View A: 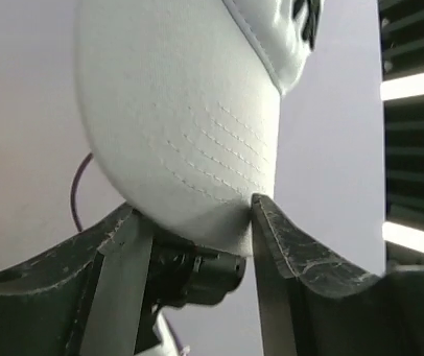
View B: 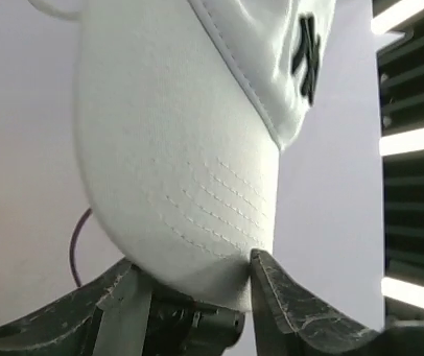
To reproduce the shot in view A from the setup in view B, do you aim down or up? down
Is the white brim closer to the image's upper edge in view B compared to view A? no
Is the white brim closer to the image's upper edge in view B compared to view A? no
